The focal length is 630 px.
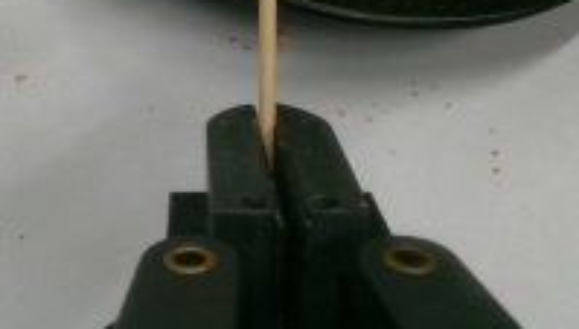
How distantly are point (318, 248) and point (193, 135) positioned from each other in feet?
0.28

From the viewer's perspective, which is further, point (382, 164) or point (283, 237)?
point (382, 164)

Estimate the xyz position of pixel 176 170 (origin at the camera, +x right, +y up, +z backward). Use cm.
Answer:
(-2.8, -0.1, -15.1)

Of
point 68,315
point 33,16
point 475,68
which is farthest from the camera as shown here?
point 475,68

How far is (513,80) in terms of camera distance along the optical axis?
0.19 meters

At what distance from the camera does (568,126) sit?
187 mm

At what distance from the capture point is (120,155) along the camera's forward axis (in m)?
0.15

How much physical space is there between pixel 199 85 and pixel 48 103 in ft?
0.13

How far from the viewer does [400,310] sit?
2.61 inches

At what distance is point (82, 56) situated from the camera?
0.16 metres

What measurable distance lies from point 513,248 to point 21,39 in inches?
5.31

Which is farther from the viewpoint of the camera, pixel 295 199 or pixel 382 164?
pixel 382 164

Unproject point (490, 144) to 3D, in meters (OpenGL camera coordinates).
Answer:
(0.052, 0.006, -0.177)

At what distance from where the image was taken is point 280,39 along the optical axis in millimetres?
177

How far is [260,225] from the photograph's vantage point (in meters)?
0.08

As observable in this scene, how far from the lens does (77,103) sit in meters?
0.15

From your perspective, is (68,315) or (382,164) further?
(382,164)

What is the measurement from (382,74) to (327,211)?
0.357 feet

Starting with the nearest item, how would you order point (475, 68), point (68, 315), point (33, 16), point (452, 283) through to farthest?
1. point (452, 283)
2. point (68, 315)
3. point (33, 16)
4. point (475, 68)

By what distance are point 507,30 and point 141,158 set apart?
0.12 m

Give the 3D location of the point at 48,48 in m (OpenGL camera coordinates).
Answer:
(-0.064, 0.031, -0.158)

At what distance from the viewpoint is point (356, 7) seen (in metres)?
0.16

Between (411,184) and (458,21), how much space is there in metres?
0.04
